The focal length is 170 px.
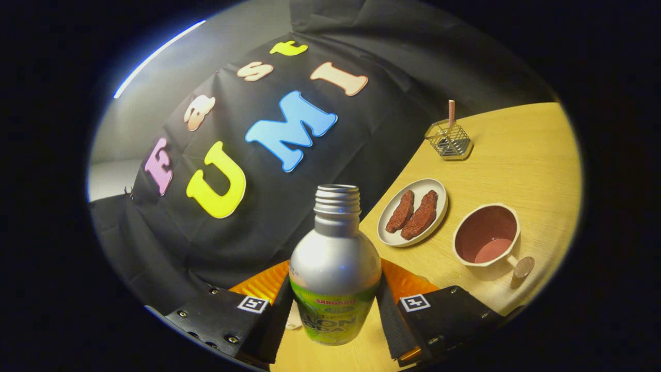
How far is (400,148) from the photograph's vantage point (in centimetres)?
64.3

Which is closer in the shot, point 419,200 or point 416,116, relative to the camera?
point 419,200

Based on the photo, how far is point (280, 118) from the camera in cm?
59.8

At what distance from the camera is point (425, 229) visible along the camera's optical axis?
0.27 metres

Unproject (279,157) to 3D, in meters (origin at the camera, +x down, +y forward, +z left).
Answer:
(-0.150, 0.602, 0.211)

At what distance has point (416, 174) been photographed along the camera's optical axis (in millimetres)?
473

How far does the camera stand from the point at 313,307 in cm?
8.8

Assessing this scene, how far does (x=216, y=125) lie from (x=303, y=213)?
2.021ft

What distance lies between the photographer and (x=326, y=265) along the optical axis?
0.09 m

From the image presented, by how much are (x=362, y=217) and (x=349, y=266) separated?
0.56 meters

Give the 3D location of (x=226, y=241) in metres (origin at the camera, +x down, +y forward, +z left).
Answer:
(0.236, 0.579, 0.460)

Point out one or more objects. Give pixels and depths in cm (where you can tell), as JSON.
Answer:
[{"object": "cup", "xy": [488, 235]}, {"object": "plate", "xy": [412, 212]}, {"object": "small wire rack", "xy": [449, 140]}, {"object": "counter", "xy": [521, 154]}, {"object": "bottle", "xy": [334, 268], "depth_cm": 8.6}]

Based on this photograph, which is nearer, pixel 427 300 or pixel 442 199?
pixel 427 300

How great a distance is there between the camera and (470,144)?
0.32 metres

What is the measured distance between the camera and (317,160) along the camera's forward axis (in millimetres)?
616

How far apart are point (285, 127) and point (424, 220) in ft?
1.97

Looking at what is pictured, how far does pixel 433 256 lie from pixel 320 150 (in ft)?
1.77

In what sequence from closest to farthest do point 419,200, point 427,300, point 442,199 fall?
point 427,300
point 442,199
point 419,200
